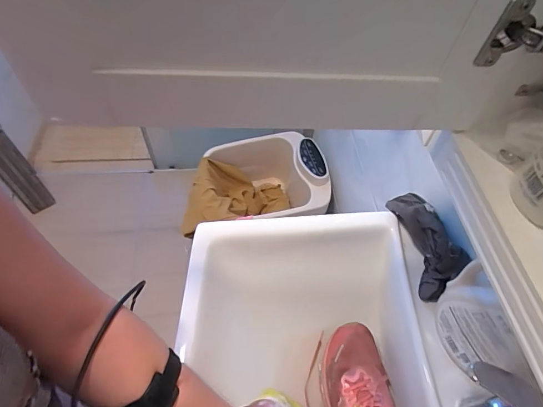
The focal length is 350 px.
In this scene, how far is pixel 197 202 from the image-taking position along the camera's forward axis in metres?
1.29

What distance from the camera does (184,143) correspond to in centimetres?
164.3

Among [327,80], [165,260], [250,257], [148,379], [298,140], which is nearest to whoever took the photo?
[327,80]

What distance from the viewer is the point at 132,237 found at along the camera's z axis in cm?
167.8

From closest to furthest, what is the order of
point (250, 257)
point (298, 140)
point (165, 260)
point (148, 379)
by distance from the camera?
point (148, 379)
point (250, 257)
point (298, 140)
point (165, 260)

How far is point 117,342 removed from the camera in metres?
0.36

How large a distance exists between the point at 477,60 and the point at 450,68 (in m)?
0.02

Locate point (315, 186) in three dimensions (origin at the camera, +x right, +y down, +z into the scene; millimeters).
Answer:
(171, -68, 1345)

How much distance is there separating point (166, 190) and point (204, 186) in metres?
0.56

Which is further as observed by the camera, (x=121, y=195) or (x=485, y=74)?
(x=121, y=195)

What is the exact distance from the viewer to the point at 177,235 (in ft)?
5.46

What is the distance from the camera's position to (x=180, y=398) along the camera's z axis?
0.39m

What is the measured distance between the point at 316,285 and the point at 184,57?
1.658ft

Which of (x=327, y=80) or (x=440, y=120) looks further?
(x=440, y=120)

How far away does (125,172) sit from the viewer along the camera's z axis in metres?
1.89

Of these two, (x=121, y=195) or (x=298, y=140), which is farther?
(x=121, y=195)

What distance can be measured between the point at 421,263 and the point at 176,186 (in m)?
1.40

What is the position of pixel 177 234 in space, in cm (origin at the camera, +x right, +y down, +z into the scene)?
(-44.7, 15.0, 166.3)

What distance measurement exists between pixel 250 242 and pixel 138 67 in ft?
1.35

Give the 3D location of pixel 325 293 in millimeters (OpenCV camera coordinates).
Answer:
(105, 176, 681)

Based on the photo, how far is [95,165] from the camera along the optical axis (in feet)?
6.75

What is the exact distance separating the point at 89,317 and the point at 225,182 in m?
1.22

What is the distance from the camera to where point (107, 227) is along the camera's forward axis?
66.10 inches
